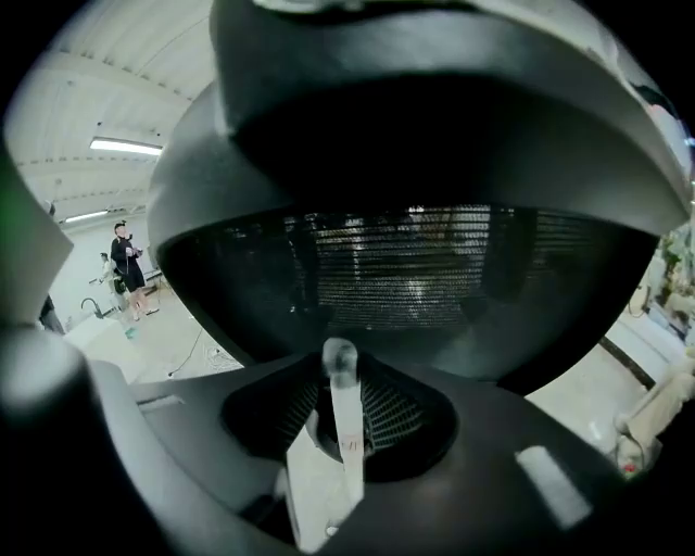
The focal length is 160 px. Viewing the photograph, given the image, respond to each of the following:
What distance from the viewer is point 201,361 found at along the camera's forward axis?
1101 mm

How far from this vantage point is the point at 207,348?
1.27m

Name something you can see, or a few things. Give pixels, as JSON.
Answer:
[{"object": "thin white broom handle", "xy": [340, 418]}]

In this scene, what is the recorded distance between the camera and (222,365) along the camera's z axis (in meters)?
1.07
